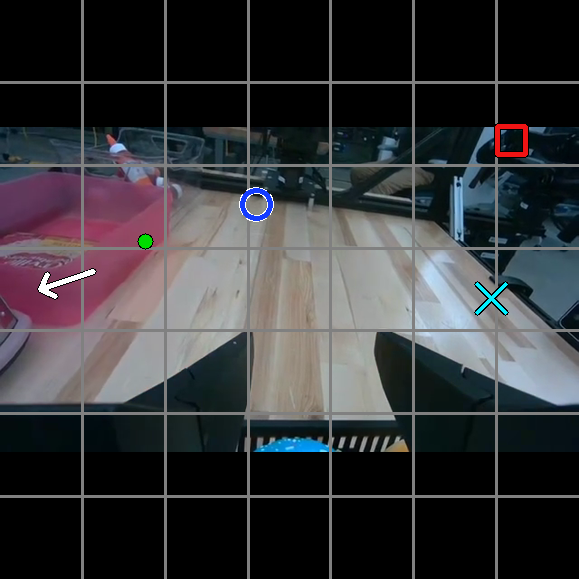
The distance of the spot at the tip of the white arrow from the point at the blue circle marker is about 465 millimeters.
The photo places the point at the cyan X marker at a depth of 437 millimeters.
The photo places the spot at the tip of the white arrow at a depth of 247 millimeters.
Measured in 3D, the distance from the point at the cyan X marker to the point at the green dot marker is 503 millimeters.
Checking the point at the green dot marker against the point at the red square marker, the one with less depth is the point at the green dot marker.
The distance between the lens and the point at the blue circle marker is 647 millimeters.
